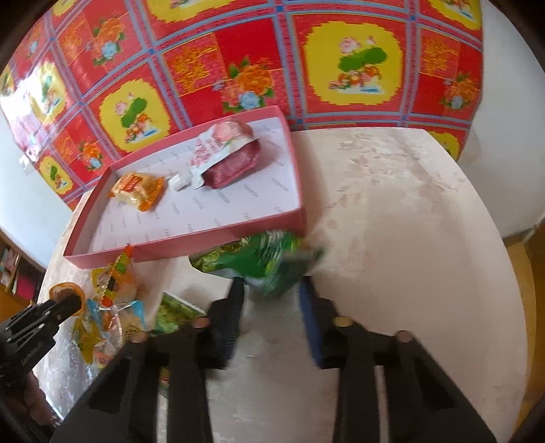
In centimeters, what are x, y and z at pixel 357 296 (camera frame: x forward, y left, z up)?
(11.5, -5.1, -4.1)

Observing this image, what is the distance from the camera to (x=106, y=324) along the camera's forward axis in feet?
0.343

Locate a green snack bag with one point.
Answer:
(262, 259)

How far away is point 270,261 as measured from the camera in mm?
108

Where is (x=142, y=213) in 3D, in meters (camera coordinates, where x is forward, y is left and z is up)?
(0.201, 0.145, 0.017)

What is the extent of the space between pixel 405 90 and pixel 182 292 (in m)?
0.319

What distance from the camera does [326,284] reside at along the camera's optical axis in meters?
0.125

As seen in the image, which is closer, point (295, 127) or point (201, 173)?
point (201, 173)

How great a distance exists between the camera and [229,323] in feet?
0.271

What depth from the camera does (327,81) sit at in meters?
0.187

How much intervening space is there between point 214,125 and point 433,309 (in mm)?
250

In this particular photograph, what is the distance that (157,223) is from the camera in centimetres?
18.7

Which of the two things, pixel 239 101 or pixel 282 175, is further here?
pixel 239 101

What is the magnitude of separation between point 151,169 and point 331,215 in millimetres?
251

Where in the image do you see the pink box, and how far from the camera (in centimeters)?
(191,240), 14.1 centimeters

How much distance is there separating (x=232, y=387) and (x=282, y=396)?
30mm

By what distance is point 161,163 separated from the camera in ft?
0.835

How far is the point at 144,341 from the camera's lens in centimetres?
6.1

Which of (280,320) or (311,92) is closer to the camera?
(280,320)
